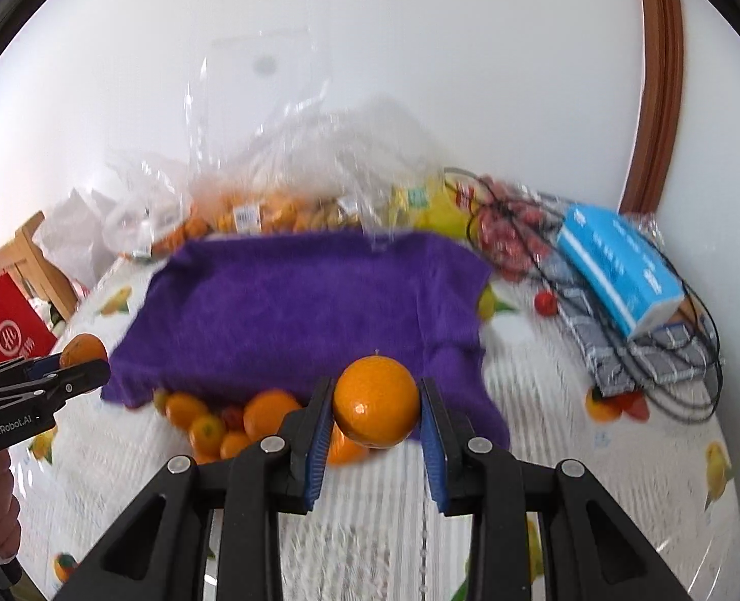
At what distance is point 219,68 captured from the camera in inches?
14.06

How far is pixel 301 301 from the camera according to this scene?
1.063ft

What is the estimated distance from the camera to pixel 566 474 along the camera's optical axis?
0.196ft

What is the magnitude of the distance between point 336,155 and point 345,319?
0.692ft

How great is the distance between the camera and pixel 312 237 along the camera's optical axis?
362 millimetres

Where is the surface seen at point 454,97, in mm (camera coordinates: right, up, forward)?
(123, 300, 381)

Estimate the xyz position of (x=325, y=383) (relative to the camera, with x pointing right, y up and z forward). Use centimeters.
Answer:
(-1.6, -3.0, 11.1)

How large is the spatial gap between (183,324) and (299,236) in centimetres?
17.2

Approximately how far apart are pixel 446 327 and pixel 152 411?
11.06 inches

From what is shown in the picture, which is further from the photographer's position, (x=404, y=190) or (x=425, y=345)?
(x=404, y=190)

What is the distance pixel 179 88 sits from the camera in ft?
1.22

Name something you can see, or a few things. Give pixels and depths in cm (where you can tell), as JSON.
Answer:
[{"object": "blue tissue pack", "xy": [619, 271], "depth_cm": 23.9}, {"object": "red bag", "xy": [6, 331]}]

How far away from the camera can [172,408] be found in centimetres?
20.8

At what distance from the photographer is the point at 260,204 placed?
16.09 inches

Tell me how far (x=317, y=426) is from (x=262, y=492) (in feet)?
0.10

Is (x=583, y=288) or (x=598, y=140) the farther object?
(x=598, y=140)

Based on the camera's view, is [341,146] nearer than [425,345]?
No

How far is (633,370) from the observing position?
0.20 metres
